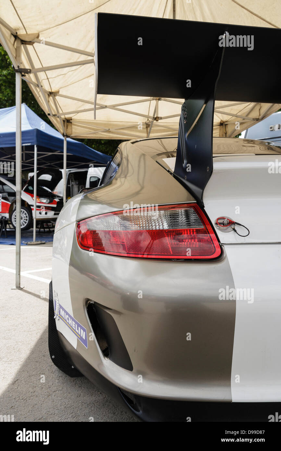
Need the tent frame bar at (19, 160)'s length. In feet, please.
Answer:
close to 6.0 ft
quick check: the tent frame bar at (19, 160) or the spoiler support strut closer to cam?
Answer:
It looks like the spoiler support strut is nearer.
What's the end-to-end length of the spoiler support strut in feet?
Answer:
Roughly 1.6 ft at its longest.
Which one is deeper in the image, the michelin sticker or the red taillight lens?
Answer:
The michelin sticker lies farther out.
